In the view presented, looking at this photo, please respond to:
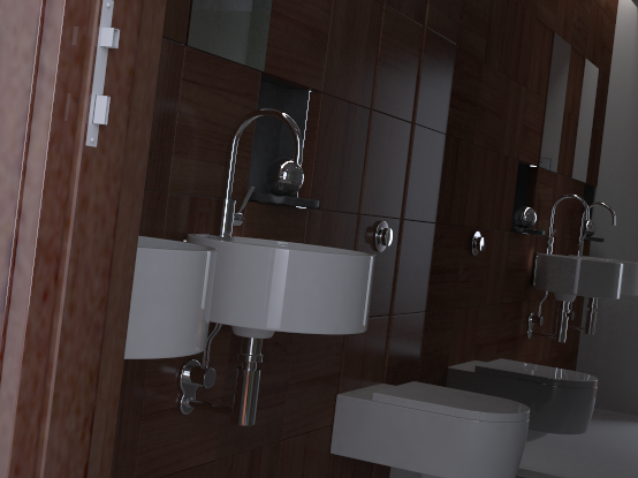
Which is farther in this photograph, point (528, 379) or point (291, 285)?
point (528, 379)

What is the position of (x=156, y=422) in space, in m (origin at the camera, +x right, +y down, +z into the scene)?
(-0.35, 0.40, 2.30)

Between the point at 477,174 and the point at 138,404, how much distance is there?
5.60 ft

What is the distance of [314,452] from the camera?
118 inches

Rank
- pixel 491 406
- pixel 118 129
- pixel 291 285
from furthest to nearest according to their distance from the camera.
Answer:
1. pixel 491 406
2. pixel 291 285
3. pixel 118 129

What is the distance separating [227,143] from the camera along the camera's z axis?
241 cm

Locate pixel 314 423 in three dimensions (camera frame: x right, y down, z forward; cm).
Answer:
(-1, 53, 297)

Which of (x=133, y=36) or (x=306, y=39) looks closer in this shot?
(x=133, y=36)

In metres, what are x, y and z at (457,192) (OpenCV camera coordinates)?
(0.49, -0.16, 3.57)

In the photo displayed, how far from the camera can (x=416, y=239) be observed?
3459 millimetres

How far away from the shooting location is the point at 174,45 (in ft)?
7.18

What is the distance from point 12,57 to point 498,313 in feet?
8.96

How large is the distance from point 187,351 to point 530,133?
211cm

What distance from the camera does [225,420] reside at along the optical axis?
2545 mm

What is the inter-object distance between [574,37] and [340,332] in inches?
68.5

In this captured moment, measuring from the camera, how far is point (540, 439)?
11.2ft

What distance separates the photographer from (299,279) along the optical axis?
2074 millimetres

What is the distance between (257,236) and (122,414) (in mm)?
593

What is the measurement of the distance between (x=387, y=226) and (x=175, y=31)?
4.04 ft

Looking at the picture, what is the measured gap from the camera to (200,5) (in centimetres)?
224

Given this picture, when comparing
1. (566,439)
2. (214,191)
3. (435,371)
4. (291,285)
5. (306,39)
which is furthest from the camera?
(435,371)

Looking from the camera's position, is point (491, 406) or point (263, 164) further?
point (491, 406)

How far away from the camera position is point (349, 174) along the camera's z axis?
9.79 ft
